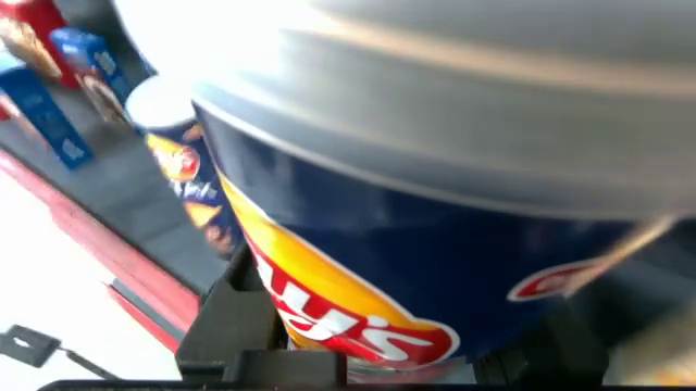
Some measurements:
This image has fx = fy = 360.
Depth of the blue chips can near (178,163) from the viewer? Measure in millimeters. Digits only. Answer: 264
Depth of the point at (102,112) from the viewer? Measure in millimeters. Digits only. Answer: 541
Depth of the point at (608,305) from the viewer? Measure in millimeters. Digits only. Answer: 339
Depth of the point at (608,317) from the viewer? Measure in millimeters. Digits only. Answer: 332
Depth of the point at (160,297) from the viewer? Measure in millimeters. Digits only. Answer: 383
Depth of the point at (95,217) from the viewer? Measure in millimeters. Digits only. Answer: 426
